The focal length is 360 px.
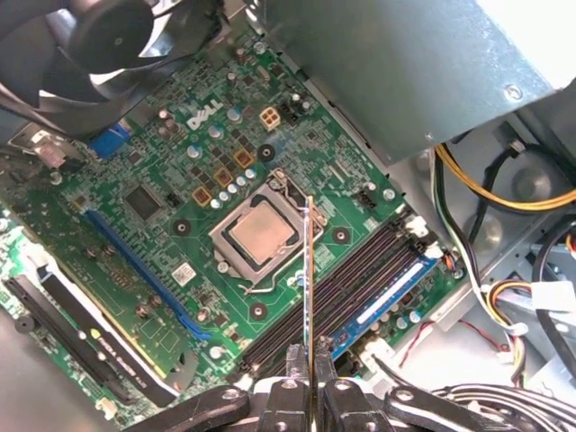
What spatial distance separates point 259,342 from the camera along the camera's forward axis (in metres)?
0.232

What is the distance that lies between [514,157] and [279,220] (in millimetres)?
179

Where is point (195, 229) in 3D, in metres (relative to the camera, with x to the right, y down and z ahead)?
(-0.060, 0.005, 0.237)

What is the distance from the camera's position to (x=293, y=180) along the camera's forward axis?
240 mm

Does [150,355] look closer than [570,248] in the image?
Yes

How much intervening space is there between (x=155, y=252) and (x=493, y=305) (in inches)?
8.73

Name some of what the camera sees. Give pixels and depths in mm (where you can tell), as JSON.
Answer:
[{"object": "processor socket", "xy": [260, 237], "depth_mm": 234}, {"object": "ram", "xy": [310, 269]}, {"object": "metal power supply box", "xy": [406, 62], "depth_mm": 151}, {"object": "fan", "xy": [108, 37], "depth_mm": 133}]

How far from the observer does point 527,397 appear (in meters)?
0.189

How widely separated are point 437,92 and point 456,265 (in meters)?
0.135

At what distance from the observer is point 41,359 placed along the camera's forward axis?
0.227m

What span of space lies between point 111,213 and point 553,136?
309 millimetres

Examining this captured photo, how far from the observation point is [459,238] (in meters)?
0.243

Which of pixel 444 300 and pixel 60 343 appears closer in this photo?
pixel 60 343

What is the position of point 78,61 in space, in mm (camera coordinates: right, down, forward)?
(-80, -61, 135)

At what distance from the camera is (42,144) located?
0.679ft

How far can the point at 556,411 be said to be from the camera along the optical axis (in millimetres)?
181

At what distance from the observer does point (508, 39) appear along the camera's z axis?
104mm

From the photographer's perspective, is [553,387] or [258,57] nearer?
[553,387]
